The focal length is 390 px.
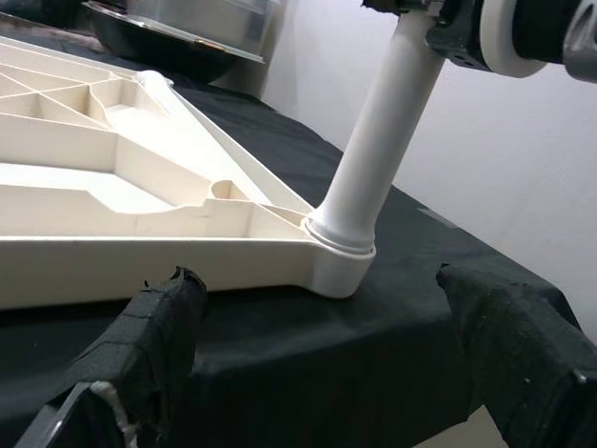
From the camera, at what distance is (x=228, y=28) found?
91.3cm

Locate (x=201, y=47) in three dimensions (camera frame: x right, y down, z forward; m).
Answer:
(-0.224, -0.408, 0.903)

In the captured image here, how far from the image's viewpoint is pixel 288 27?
0.92 meters

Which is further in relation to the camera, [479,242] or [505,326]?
[479,242]

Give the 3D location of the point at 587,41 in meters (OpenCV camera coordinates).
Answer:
(0.121, -0.076, 0.162)

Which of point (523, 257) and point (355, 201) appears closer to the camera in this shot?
point (355, 201)

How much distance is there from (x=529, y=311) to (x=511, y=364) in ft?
0.04

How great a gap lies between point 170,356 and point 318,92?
84.6 cm

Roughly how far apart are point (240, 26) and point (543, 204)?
2.495 feet

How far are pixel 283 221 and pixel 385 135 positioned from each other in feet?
0.30

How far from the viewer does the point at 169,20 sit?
86.7 cm

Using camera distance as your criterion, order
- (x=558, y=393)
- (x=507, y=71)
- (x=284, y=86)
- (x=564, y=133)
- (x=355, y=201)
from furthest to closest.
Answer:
(x=284, y=86)
(x=564, y=133)
(x=355, y=201)
(x=507, y=71)
(x=558, y=393)

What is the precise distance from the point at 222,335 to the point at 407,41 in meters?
0.20

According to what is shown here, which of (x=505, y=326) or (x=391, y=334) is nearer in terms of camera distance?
(x=505, y=326)

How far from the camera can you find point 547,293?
0.46m

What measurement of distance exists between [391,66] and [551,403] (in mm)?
207

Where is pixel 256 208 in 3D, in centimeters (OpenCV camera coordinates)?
(-3.1, -1.1, 28.8)

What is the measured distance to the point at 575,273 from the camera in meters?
0.47

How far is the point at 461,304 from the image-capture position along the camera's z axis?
9.5 centimetres

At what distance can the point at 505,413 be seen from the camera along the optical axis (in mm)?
75

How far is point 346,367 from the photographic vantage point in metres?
0.25

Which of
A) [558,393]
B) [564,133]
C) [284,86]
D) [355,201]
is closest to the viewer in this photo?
[558,393]

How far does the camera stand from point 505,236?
0.53 meters
